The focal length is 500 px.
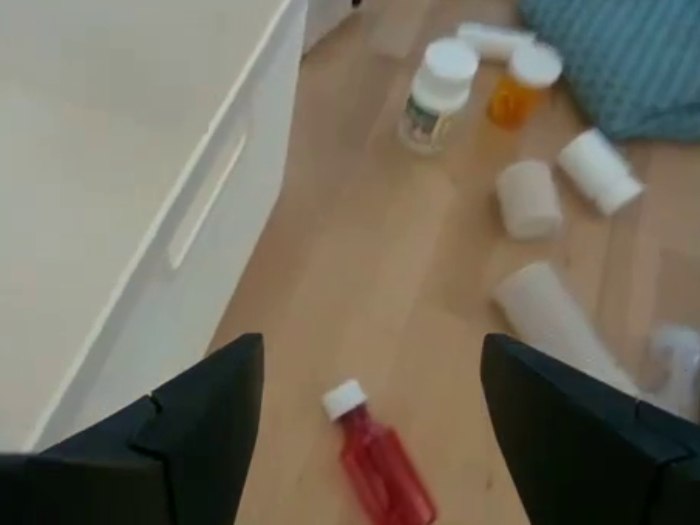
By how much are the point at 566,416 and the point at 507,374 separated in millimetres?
18

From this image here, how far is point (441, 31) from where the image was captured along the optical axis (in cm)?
55.2

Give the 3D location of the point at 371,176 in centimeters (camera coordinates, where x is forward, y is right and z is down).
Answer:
(46.5, 1.9, -7.9)

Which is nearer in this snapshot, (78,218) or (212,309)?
(212,309)

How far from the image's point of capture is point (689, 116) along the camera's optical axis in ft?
1.655

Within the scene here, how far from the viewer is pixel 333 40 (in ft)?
1.736

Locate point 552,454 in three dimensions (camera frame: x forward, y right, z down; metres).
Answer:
(0.080, 0.032, 0.030)

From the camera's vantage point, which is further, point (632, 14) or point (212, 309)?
point (632, 14)

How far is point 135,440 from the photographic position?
0.195 ft

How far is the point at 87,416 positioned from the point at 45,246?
0.252 metres

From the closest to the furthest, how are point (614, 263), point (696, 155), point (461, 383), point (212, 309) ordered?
point (212, 309) → point (461, 383) → point (614, 263) → point (696, 155)

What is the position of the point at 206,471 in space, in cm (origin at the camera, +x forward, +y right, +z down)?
(7.0, -2.1, 3.0)

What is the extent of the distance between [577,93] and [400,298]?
0.949 ft

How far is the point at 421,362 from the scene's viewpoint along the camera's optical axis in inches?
15.72

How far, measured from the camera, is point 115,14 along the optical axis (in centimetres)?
33.5

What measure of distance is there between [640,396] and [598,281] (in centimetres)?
9.9

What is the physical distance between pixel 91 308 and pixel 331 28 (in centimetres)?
37.3

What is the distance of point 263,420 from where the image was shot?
36.4 cm

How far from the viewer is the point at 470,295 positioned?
0.429 meters

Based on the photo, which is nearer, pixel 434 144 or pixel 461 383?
pixel 461 383

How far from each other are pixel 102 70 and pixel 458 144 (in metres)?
0.323

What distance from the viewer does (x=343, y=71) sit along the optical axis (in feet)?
1.684

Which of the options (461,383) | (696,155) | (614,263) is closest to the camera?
(461,383)
